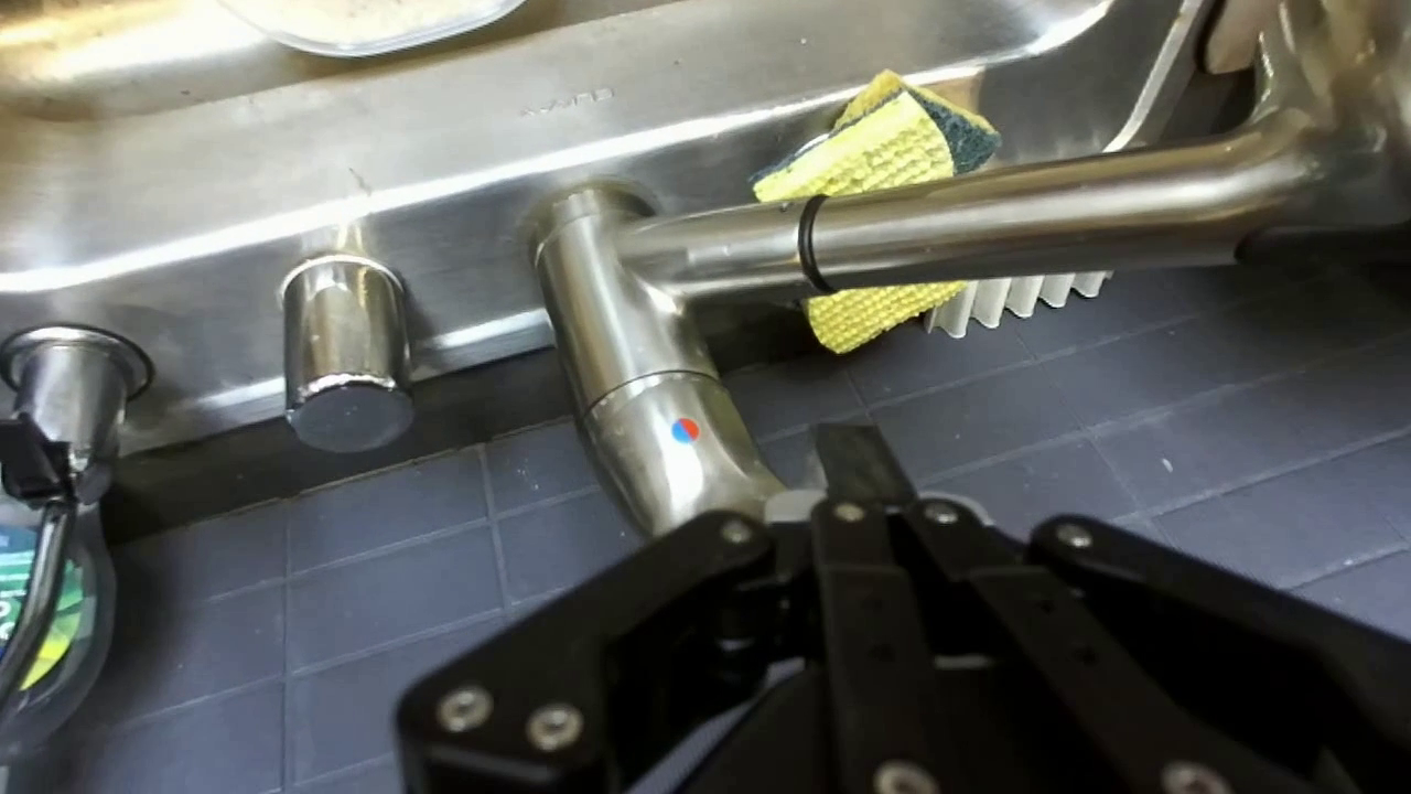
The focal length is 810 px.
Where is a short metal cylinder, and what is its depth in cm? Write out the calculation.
Position in the image: (340, 293)
Opposite edges: (341, 255), (352, 451)
Size in the image = √((352 - 341)² + (451 - 255)²) = 196 px
True size ≈ 7.7 cm
Depth = focal length × true size / size in the image = 810 × 7.7 / 196 = 31.8 cm
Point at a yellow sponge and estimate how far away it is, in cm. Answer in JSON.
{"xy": [904, 139], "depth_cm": 29.6}
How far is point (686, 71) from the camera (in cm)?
33.9
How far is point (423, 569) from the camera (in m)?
0.384
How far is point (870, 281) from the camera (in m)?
0.240
